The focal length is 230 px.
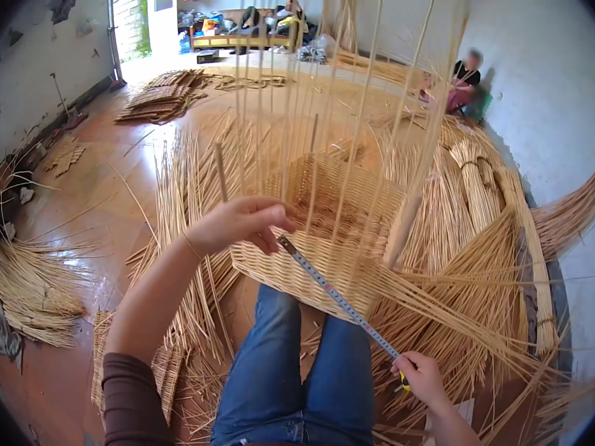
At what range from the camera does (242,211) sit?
0.960 feet

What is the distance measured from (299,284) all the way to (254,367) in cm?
23.2

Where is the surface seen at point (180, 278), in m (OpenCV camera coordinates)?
(-0.142, 0.067, 0.249)

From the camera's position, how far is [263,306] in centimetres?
57.7

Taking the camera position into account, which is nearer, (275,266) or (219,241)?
(219,241)

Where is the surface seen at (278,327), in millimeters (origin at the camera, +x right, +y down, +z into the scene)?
(-46, 244, 499)

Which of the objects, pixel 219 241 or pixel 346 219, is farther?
pixel 346 219

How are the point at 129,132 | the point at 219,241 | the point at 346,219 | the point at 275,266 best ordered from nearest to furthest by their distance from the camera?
the point at 219,241
the point at 275,266
the point at 346,219
the point at 129,132

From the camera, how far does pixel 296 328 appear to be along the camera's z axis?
0.539 m

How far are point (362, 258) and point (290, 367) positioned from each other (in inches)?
11.93

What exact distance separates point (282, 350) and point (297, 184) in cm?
65.8

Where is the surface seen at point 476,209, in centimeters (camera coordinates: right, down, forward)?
(129.8, -9.3, 129.6)

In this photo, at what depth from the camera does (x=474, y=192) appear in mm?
1375

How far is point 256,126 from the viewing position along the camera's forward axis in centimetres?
162.9

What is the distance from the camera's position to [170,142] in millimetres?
1431

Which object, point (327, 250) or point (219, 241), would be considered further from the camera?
point (327, 250)

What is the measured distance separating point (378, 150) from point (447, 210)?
0.670 meters

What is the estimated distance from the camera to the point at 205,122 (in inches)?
62.89

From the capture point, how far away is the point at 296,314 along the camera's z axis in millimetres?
556

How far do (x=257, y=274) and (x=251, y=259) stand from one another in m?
0.051

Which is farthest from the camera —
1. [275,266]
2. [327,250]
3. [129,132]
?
[129,132]

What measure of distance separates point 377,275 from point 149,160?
1.584 meters

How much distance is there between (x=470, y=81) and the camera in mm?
2256
